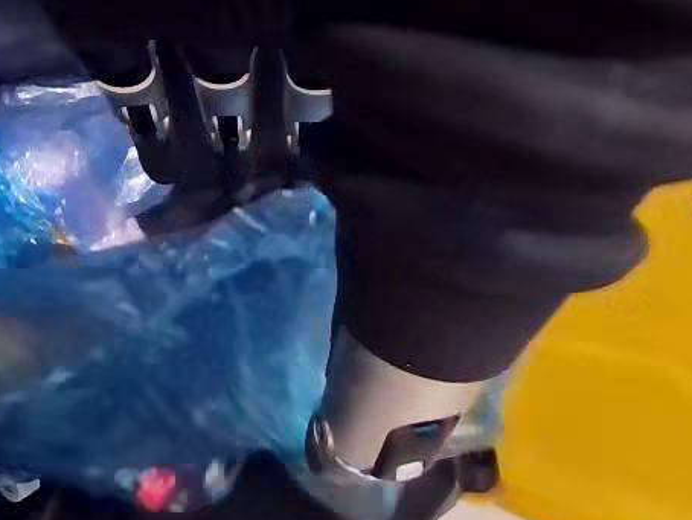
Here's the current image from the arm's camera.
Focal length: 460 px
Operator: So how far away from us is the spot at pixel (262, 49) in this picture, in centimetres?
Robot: 9.7 cm
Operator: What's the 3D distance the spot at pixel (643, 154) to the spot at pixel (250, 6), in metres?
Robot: 0.075 m
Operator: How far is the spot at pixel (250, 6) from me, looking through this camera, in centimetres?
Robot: 8.3 cm
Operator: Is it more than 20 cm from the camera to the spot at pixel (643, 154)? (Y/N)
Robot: N
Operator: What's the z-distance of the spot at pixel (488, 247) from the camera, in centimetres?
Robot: 9.7 cm
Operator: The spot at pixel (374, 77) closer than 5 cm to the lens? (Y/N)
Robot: N
